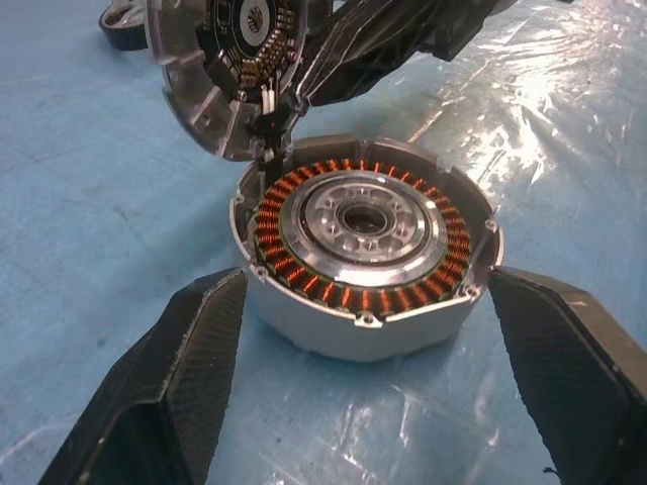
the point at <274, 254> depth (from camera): 14.0 cm.
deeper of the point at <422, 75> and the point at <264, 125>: The point at <422, 75>.
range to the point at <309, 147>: 17.6 cm.
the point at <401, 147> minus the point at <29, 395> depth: 4.7 cm.
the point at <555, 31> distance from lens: 38.2 cm.
